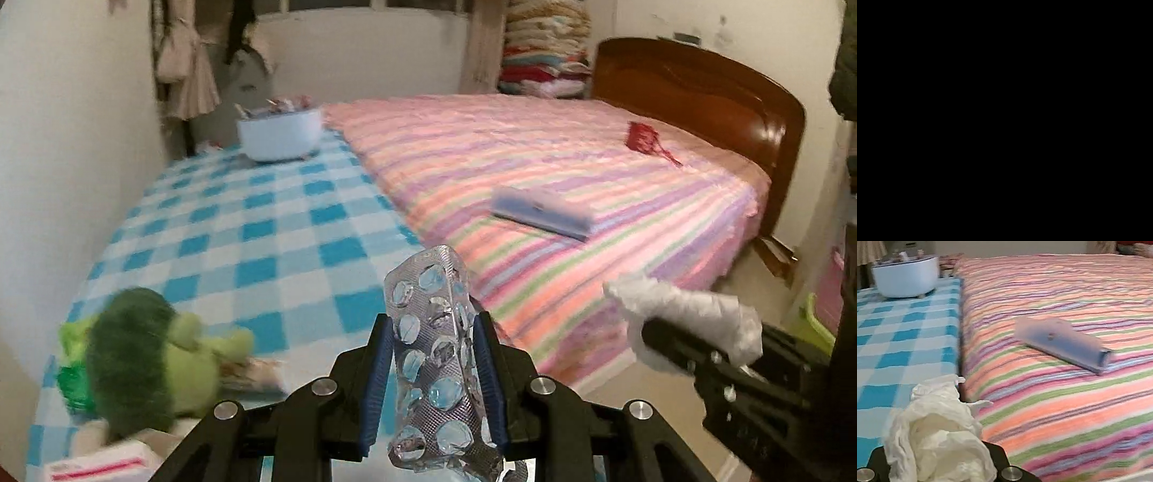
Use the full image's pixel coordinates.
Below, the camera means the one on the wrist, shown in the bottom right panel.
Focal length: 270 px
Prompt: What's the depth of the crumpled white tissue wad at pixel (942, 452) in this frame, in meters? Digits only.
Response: 0.072

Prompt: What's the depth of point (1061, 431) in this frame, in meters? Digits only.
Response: 0.291

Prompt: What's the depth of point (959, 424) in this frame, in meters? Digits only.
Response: 0.085

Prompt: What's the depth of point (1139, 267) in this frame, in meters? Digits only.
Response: 1.206

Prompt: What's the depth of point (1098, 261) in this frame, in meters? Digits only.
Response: 1.291

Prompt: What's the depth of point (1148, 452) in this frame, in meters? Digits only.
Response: 0.332

